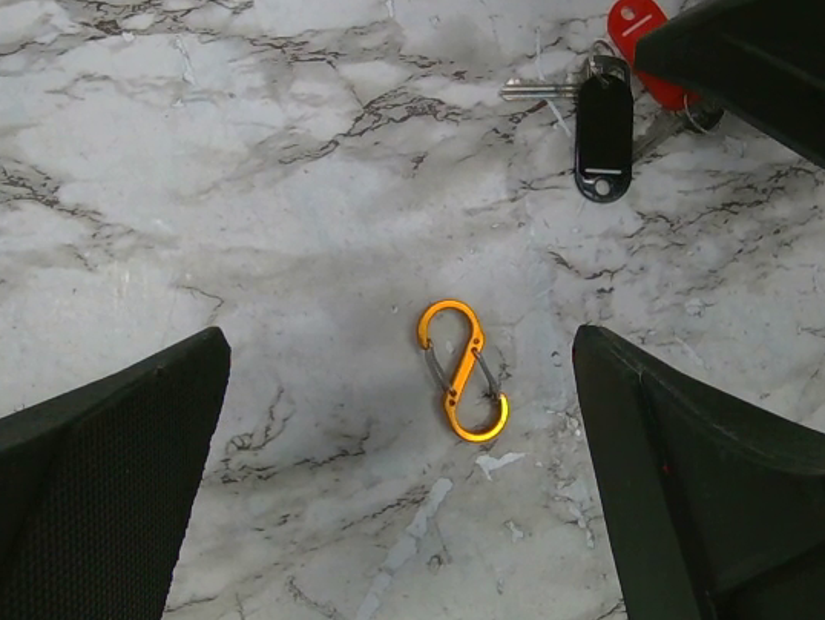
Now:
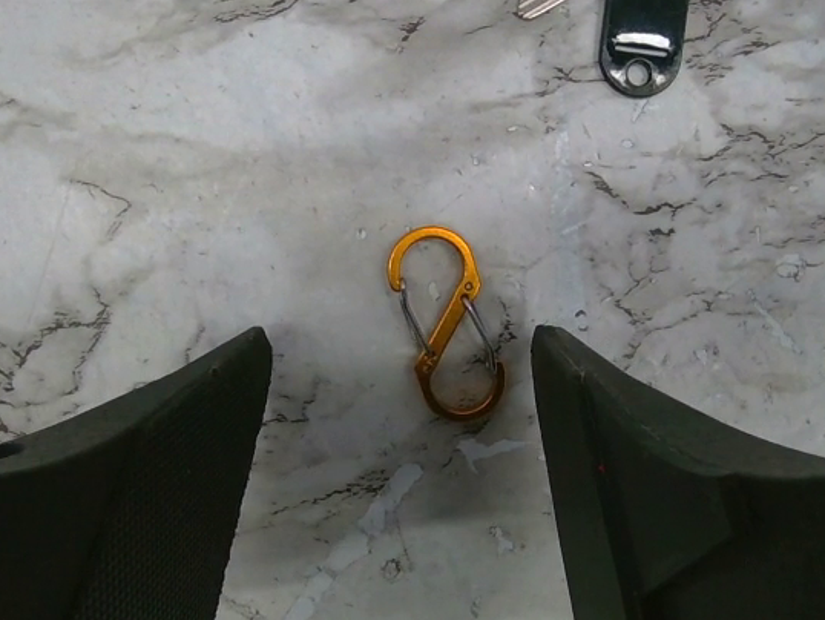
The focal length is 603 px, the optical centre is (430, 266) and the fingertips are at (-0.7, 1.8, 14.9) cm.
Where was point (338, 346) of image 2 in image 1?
[383, 393]
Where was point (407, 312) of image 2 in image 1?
[434, 363]
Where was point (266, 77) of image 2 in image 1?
[318, 201]
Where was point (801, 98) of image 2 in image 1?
[687, 190]
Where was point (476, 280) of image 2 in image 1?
[480, 335]
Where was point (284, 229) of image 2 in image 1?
[338, 310]
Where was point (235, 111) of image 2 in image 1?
[297, 226]
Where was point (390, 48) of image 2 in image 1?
[405, 175]
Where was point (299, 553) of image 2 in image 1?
[364, 558]
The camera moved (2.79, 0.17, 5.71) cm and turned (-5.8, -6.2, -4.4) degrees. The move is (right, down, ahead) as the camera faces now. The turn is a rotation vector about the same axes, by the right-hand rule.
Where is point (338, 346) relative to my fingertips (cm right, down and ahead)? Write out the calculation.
Match in image 1: (383, 393)
Lens distortion: small
Corrected for the turn = (383, 393) rotated by (5.8, 6.2, 4.4) degrees = (441, 329)
Shift in x = 441 - 338 = 103 px
Pixels from centre = 441 - 430 = 11 px
Depth = (focal length * move right - pixels from centre * move ahead) / shift = (603 * 2.79 - 11 * 5.71) / 103 = (1682.37 - 62.81) / 103 = 1619.56 / 103 = 15.7 cm
Right of the camera = (x - centre x) * depth / focal length = (338 - 430) * 15.7 / 603 = -2.4 cm
Down from the camera = (y - centre y) * depth / focal length = (346 - 266) * 15.7 / 603 = 2.1 cm
Offset = (right, down, depth) - fingertips = (-2.4, 2.1, 15.7) - (-0.7, 1.8, 14.9) = (-1.7, 0.3, 0.8) cm
Between the fingers? yes
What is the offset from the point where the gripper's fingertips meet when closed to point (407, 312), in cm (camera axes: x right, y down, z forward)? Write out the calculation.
Match in image 1: (434, 363)
Lens distortion: small
Corrected for the turn = (434, 363) rotated by (5.8, 6.2, 4.4) degrees = (494, 304)
Shift in x = 494 - 407 = 87 px
Pixels from centre = 494 - 430 = 64 px
Depth = (focal length * move right - pixels from centre * move ahead) / shift = (603 * 2.79 - 64 * 5.71) / 87 = (1682.37 - 365.44) / 87 = 1316.93 / 87 = 15.1 cm
Right of the camera = (x - centre x) * depth / focal length = (407 - 430) * 15.1 / 603 = -0.6 cm
Down from the camera = (y - centre y) * depth / focal length = (312 - 266) * 15.1 / 603 = 1.2 cm
Offset = (right, down, depth) - fingertips = (-0.6, 1.2, 15.1) - (-0.7, 1.8, 14.9) = (0.1, -0.6, 0.2) cm
Between the fingers? maybe
